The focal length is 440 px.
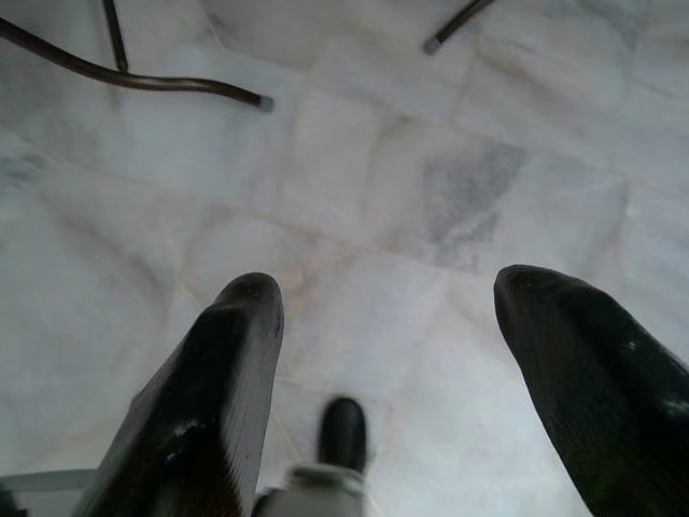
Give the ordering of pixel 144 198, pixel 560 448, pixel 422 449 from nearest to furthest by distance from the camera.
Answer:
1. pixel 560 448
2. pixel 422 449
3. pixel 144 198

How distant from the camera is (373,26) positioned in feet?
2.839

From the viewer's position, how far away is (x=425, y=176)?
76.4cm

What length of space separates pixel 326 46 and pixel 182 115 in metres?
0.314

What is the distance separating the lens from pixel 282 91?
0.830 meters

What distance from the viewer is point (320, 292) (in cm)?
70.9

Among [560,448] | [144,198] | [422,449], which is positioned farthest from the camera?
[144,198]

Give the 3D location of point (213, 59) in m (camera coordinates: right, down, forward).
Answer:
(-0.257, -0.378, 0.854)

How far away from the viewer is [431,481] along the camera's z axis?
638mm

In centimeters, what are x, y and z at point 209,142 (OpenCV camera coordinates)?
(-25.1, -20.2, 80.9)

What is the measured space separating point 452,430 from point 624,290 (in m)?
0.375

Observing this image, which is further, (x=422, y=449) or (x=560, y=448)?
(x=422, y=449)

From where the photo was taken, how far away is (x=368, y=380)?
0.674 m

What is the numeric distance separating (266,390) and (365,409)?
0.624 m

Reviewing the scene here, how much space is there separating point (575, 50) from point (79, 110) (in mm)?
993

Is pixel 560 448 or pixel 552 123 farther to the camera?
pixel 552 123

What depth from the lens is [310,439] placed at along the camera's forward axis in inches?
25.65

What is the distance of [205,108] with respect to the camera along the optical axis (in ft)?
2.721

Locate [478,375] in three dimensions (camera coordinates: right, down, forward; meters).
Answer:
(0.214, 0.197, 0.676)

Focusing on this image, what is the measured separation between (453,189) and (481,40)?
1.099ft

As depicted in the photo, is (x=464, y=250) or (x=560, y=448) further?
(x=464, y=250)

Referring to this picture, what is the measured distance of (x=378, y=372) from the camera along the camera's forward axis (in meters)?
0.678

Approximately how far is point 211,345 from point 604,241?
82.8 cm
